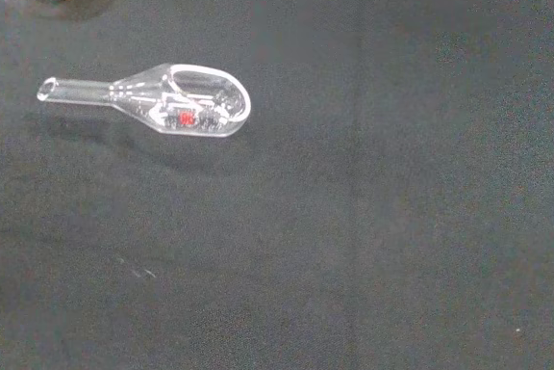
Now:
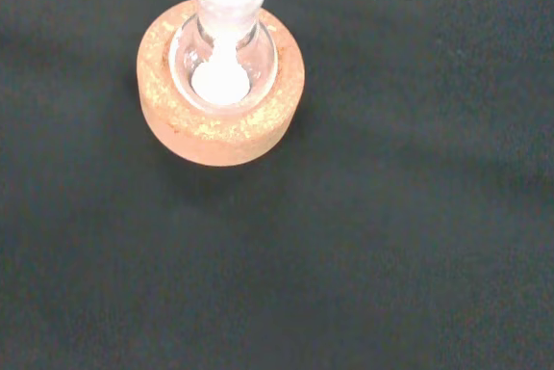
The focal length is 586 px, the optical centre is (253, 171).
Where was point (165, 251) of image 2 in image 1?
out of view
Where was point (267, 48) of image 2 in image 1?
out of view
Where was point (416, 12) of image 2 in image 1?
[97, 222]
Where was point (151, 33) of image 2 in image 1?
out of view
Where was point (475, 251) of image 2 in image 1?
out of view
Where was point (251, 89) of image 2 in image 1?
out of view
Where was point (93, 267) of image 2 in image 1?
out of view
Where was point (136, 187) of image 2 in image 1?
out of view
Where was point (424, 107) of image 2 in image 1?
[87, 353]
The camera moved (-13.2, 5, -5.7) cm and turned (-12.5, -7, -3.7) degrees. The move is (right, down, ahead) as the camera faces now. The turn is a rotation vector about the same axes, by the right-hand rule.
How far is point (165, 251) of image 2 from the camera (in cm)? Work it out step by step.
In image 1: out of view, so can't triangulate
Depth by eye ≈ 27.1 cm
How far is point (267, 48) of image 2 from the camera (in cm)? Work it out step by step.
In image 1: out of view, so can't triangulate
Depth by eye ≈ 26.7 cm
